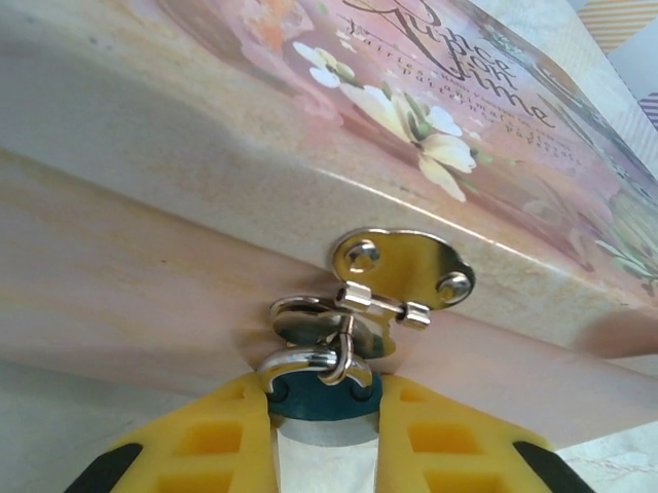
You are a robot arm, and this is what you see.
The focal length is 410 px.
[request] Tell me if the padlock seen at (x=324, y=399) is beyond 10 centimeters from the camera. Yes or no?
[reply] No.
[request] Tell me if the surface at (x=326, y=306) is beyond 3.7 centimeters from the camera. Yes or no?
[reply] Yes.
[request] Tell me if the shackle seen at (x=308, y=362) is beyond 5 centimeters from the camera. Yes or no?
[reply] Yes.
[request] Tell me if the silver hasp seen at (x=403, y=269) is beyond 3 centimeters from the camera. Yes or no?
[reply] Yes.
